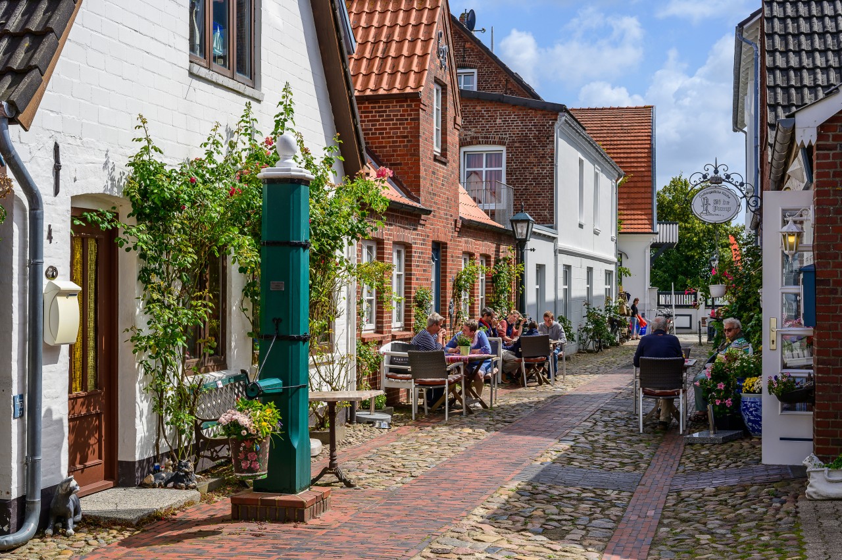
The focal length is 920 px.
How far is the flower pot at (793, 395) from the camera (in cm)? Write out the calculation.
Endpoints: (776, 396), (814, 394)
True size ≈ 34.6 cm
Apparent size = √((814 − 776)² + (396 − 394)²) = 38 px
Distance = focal length × true size / apparent size = 920 × 34.6 / 38 = 837.7 cm
